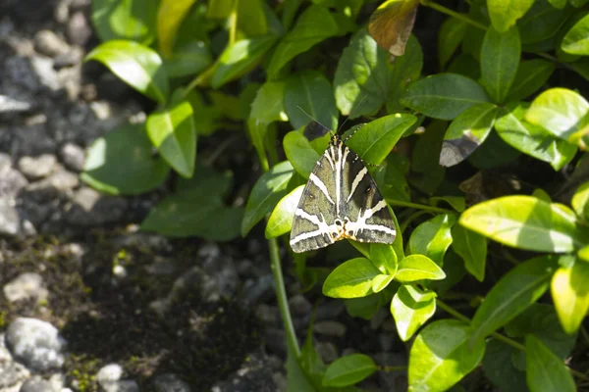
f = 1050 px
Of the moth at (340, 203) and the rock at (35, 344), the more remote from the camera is the rock.
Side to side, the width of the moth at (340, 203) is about 24 mm.
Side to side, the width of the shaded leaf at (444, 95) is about 11 mm.
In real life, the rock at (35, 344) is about 19 mm long.
